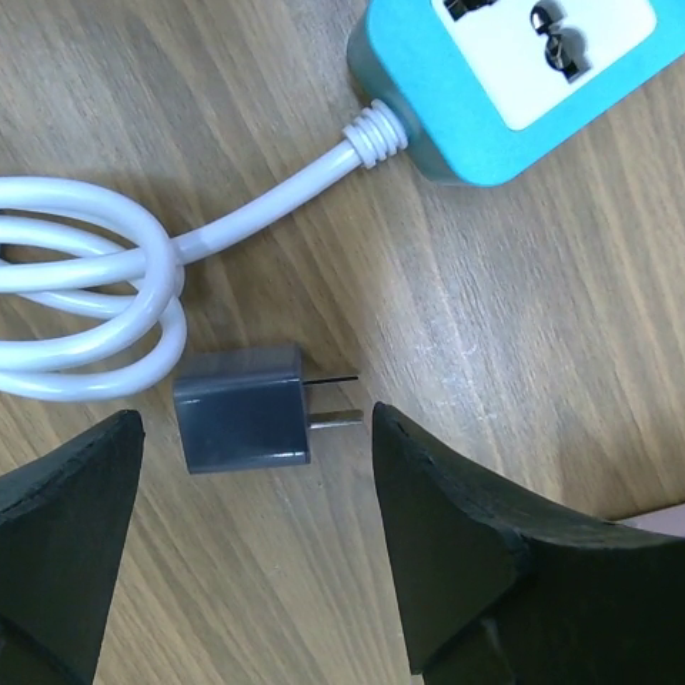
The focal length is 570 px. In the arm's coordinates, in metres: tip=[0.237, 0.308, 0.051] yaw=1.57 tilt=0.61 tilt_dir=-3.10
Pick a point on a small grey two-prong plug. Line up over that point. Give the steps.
Small grey two-prong plug: pixel (244, 407)
Spot straight below the gripper: (255, 419)
Offset right in the picture ≈ -0.003 m
Offset up in the picture ≈ 0.004 m
Picture right, in the arm's axes = (cos(yaw), sin(yaw)) = (cos(1.57), sin(1.57)) = (0.001, 1.000)
Picture up, in the arm's axes = (-sin(yaw), cos(yaw)) = (-1.000, 0.001)
Move = offset right × picture right + offset up × picture up = -0.003 × (0.001, 1.000) + 0.004 × (-1.000, 0.001) = (-0.004, -0.003) m
Target = tip + move = (0.237, 0.308) + (-0.004, -0.003) = (0.233, 0.305) m
Length of the move = √((-0.004)² + (-0.003)²) = 0.005 m
Lined up before moving (within 0.02 m)? 0.005 < 0.02, so yes
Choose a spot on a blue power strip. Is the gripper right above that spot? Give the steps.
Blue power strip: pixel (501, 72)
Spot straight below the gripper: (255, 419)
Offset right in the picture ≈ 0.053 m
Offset up in the picture ≈ 0.081 m
Picture right, in the arm's axes = (cos(yaw), sin(yaw)) = (cos(1.57), sin(1.57)) = (0.001, 1.000)
Picture up, in the arm's axes = (-sin(yaw), cos(yaw)) = (-1.000, 0.001)
Move = offset right × picture right + offset up × picture up = 0.053 × (0.001, 1.000) + 0.081 × (-1.000, 0.001) = (-0.081, 0.053) m
Target = tip + move = (0.237, 0.308) + (-0.081, 0.053) = (0.156, 0.361) m
Length of the move = √((-0.081)² + 0.053²) = 0.097 m
Lined up (within 0.02 m)? 0.097 ≥ 0.02, so no
